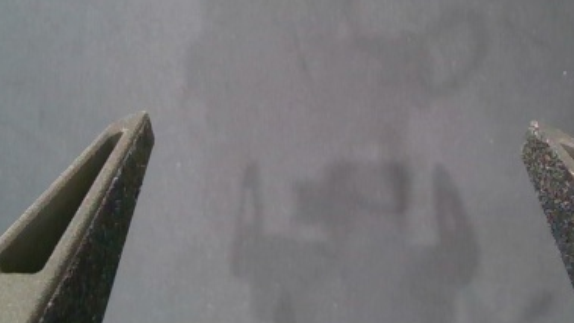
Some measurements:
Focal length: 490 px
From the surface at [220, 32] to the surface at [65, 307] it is 222 millimeters.
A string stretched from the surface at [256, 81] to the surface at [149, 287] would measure 133 millimeters.
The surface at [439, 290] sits 266 millimeters from the camera.
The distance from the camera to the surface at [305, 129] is 274 millimeters.
